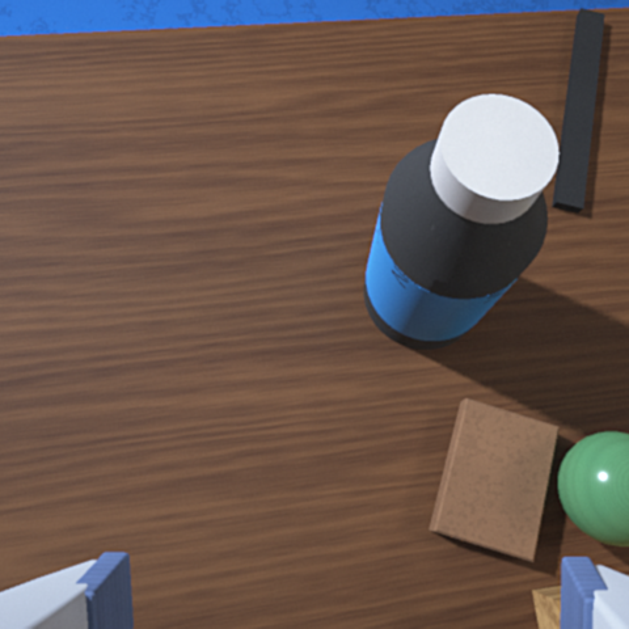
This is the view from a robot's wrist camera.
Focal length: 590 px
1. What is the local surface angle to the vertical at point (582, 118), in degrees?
around 90°
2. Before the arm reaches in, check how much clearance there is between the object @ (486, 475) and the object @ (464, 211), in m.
around 0.023 m
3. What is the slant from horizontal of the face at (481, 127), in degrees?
around 0°
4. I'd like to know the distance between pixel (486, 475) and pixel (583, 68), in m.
around 0.201 m
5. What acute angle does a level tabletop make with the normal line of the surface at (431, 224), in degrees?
around 29°
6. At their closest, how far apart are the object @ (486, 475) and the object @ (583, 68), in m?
around 0.099 m
